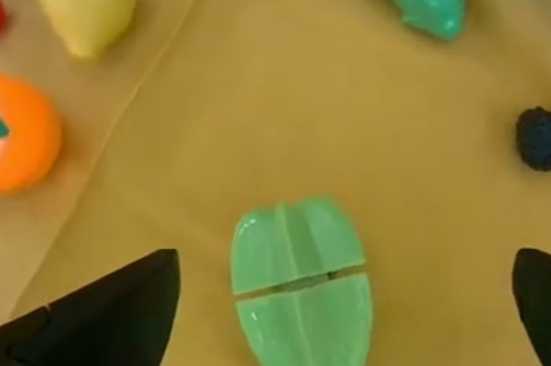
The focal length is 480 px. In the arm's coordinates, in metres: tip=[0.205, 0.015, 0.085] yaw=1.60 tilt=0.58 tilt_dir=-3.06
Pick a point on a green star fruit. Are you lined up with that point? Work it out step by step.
Green star fruit: at (304, 303)
Spot straight below the gripper: (325, 283)
Offset right in the picture ≈ -0.008 m
Offset up in the picture ≈ -0.008 m
Picture right, in the arm's axes = (cos(yaw), sin(yaw)) = (cos(1.60), sin(1.60)) = (-0.029, 1.000)
Picture up, in the arm's axes = (-sin(yaw), cos(yaw)) = (-1.000, -0.029)
Move = offset right × picture right + offset up × picture up = -0.008 × (-0.029, 1.000) + (-0.008) × (-1.000, -0.029) = (0.008, -0.008) m
New position = tip + move = (0.205, 0.015) + (0.008, -0.008) = (0.213, 0.007) m
Length of the move = √(0.008² + (-0.008)²) = 0.011 m
Lined up (within 0.02 m)? 0.011 < 0.02, so yes
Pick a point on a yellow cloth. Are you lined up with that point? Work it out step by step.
Yellow cloth: at (255, 111)
Spot straight below the gripper: (325, 283)
Offset right in the picture ≈ -0.031 m
Offset up in the picture ≈ 0.079 m
Picture right, in the arm's axes = (cos(yaw), sin(yaw)) = (cos(1.60), sin(1.60)) = (-0.029, 1.000)
Picture up, in the arm's axes = (-sin(yaw), cos(yaw)) = (-1.000, -0.029)
Move = offset right × picture right + offset up × picture up = -0.031 × (-0.029, 1.000) + 0.079 × (-1.000, -0.029) = (-0.078, -0.033) m
New position = tip + move = (0.205, 0.015) + (-0.078, -0.033) = (0.127, -0.018) m
Length of the move = √((-0.078)² + (-0.033)²) = 0.085 m
Lined up (within 0.02 m)? 0.085 ≥ 0.02, so no
